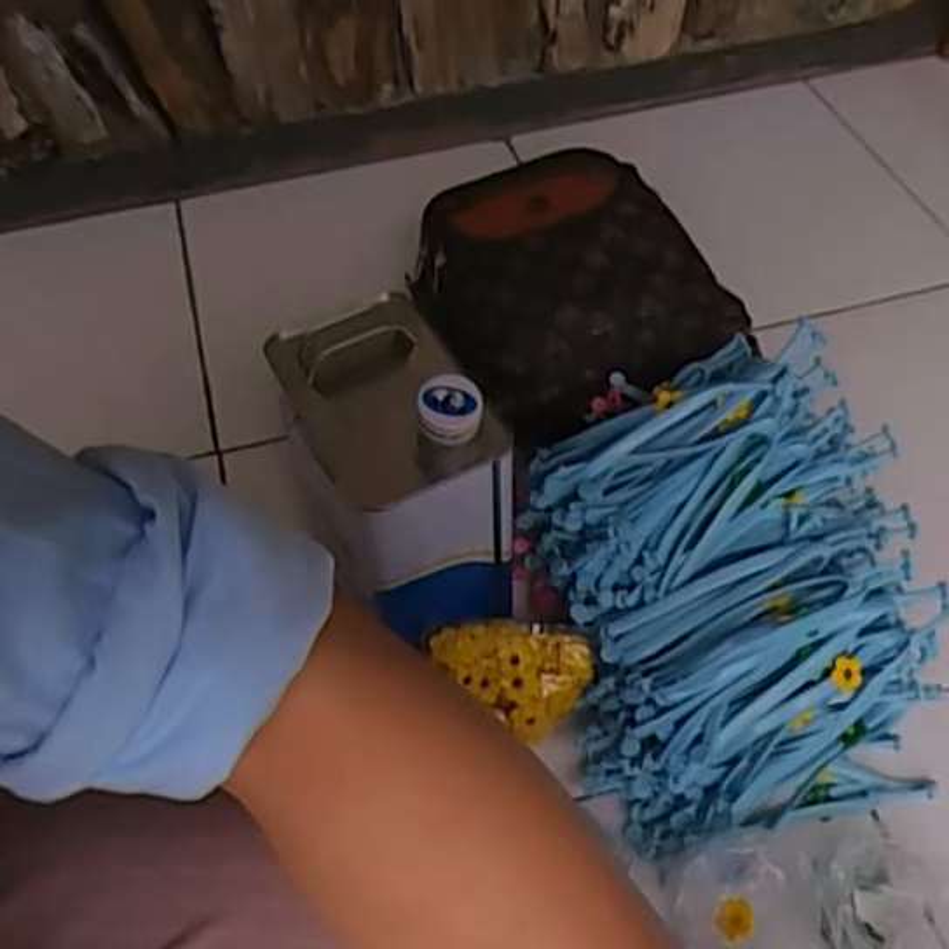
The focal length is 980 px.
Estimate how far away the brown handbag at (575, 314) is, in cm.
87.9
